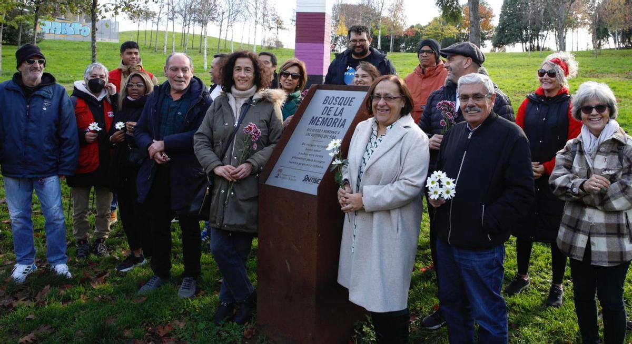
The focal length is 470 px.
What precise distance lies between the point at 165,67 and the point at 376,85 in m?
2.48

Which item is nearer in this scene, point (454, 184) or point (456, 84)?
point (454, 184)

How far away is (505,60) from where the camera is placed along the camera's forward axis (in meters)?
36.5

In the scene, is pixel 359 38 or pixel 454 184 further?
pixel 359 38

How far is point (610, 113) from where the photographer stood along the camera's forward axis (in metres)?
3.25

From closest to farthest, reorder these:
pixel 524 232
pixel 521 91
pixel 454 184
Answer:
pixel 454 184 → pixel 524 232 → pixel 521 91

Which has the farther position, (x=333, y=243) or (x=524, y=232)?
(x=524, y=232)

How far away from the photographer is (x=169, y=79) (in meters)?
4.61

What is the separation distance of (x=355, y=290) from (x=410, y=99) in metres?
1.37

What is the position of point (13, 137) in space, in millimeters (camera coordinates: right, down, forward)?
(-3151, -359, 4898)

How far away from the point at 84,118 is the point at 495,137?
181 inches

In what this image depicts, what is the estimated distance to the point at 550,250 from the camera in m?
5.78

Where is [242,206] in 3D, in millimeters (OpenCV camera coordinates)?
(-601, 280, 3818)

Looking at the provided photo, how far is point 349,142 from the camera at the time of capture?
351 centimetres

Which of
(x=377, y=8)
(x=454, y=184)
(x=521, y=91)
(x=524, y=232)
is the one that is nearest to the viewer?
(x=454, y=184)

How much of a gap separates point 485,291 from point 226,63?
8.94 ft

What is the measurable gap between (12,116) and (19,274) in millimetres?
1691

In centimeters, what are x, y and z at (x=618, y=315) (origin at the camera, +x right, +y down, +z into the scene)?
(206, 98, 321)

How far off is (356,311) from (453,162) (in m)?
1.56

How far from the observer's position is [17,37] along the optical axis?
36.3 meters

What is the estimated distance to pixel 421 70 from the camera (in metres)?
5.36

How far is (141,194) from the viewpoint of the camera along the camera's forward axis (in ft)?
15.3

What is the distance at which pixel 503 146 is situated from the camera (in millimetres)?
2852
